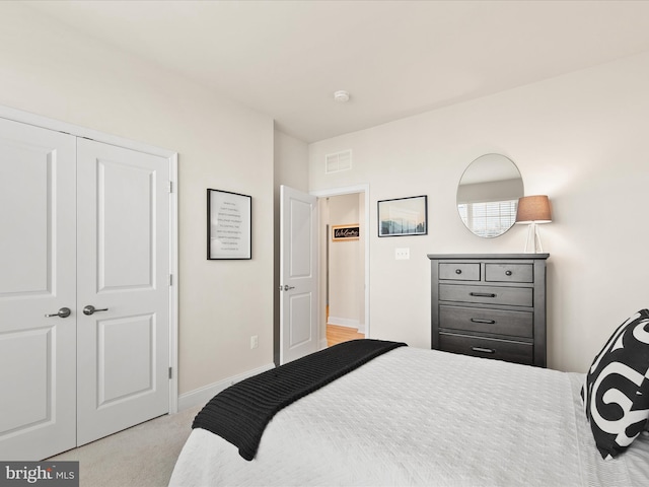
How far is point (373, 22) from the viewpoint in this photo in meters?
2.18

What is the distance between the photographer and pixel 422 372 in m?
1.77

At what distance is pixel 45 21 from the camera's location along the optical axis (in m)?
2.14

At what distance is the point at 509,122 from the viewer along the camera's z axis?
121 inches

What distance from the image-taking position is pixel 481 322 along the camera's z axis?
270 cm

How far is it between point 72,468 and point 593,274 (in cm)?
369

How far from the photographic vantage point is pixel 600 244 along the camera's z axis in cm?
264

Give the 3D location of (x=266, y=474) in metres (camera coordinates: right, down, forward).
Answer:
(-0.19, 0.76, 1.18)

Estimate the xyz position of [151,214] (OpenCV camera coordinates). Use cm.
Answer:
(-130, -22, 266)

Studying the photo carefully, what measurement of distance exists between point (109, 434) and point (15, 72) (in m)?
2.32

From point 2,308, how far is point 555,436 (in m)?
2.68

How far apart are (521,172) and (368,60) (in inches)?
62.9

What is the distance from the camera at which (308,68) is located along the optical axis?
8.86 feet

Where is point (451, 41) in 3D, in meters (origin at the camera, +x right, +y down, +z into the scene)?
(0.85, -1.35, 2.37)

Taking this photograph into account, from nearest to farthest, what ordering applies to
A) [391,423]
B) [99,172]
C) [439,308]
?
1. [391,423]
2. [99,172]
3. [439,308]

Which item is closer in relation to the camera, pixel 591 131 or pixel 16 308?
pixel 16 308

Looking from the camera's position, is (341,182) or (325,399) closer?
(325,399)

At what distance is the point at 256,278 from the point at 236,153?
121 centimetres

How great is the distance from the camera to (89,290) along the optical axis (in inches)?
91.6

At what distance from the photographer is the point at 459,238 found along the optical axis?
10.9 feet

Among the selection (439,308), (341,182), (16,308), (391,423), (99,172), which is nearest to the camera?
(391,423)

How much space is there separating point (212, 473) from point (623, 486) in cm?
125
